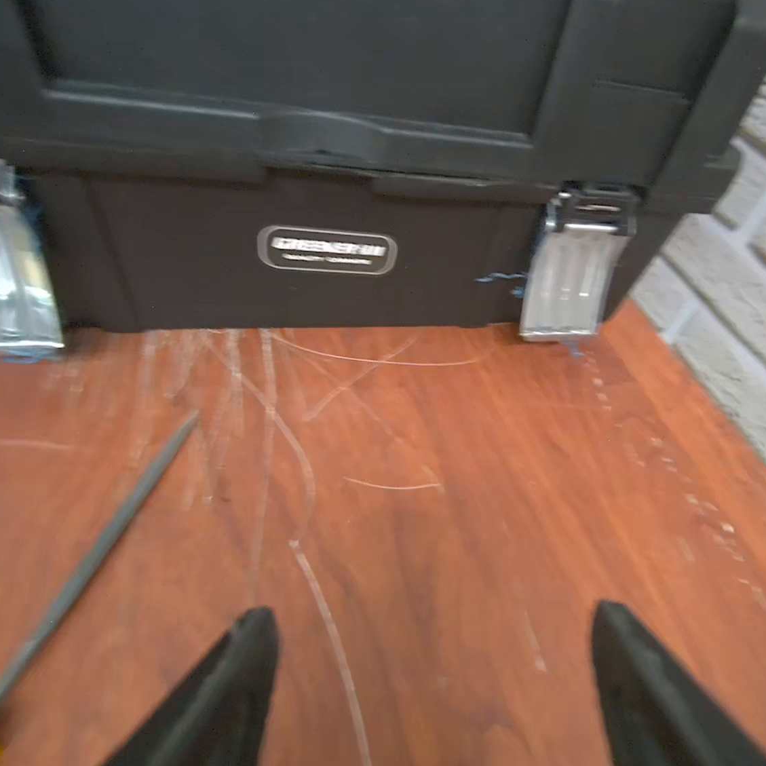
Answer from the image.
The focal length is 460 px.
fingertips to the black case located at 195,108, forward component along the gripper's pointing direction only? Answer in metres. That'd be 0.113 metres.
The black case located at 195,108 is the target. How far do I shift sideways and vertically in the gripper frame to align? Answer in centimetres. Go 8.4 centimetres left and 9.4 centimetres up.
